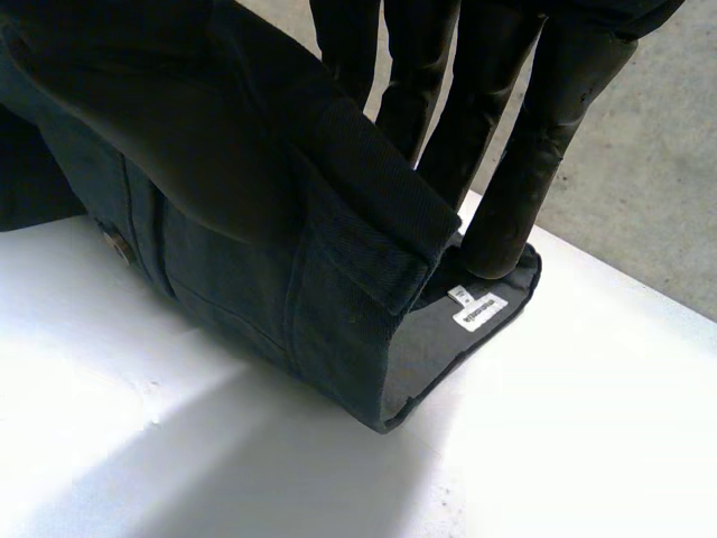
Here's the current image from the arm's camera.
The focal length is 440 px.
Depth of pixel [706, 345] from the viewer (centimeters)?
52.4 centimeters
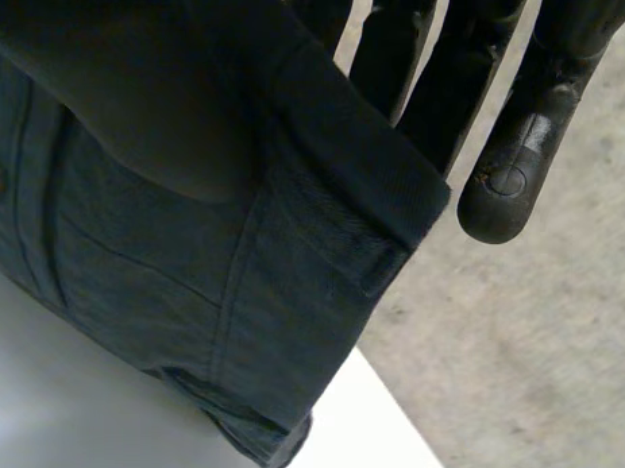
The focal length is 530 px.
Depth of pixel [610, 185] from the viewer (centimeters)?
60.5 centimeters
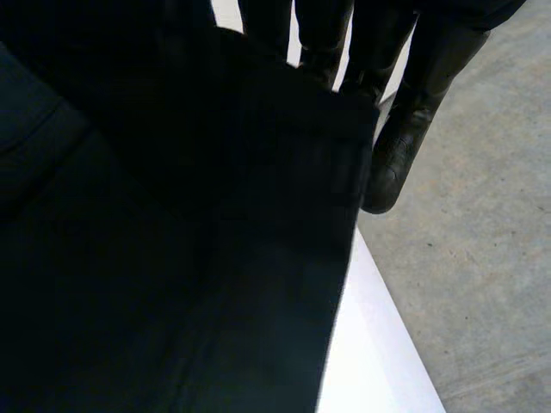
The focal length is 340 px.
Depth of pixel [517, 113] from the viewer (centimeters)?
58.3 centimeters
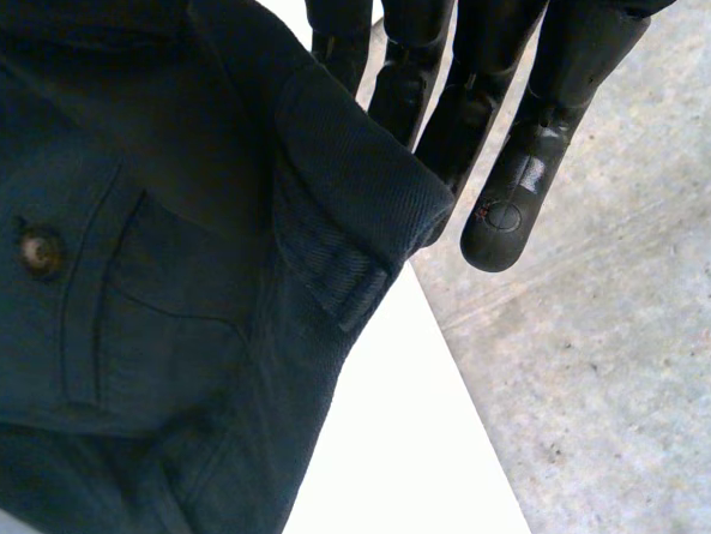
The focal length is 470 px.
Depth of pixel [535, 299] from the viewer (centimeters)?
66.1 centimeters
